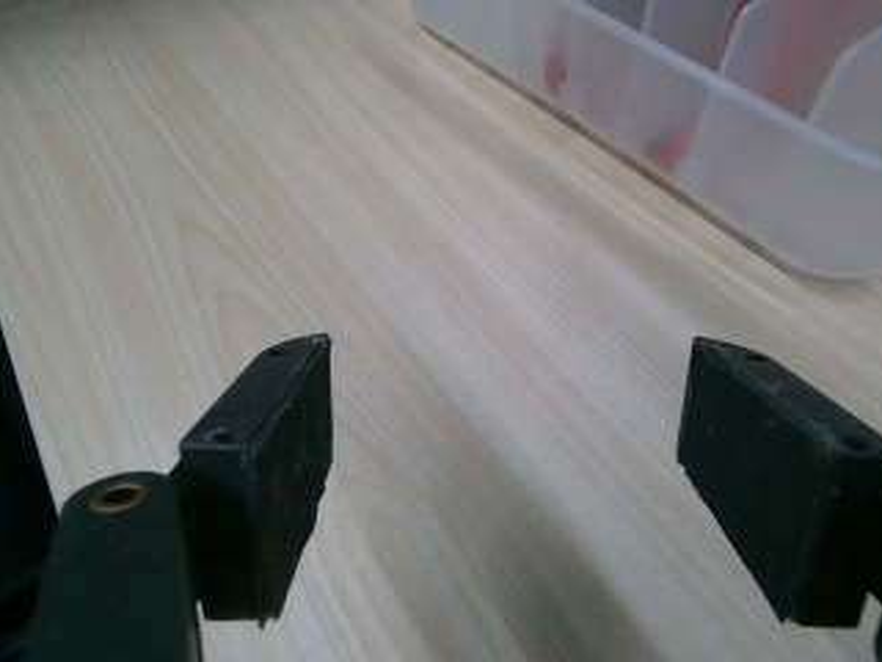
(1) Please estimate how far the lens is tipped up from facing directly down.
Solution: Approx. 32 degrees
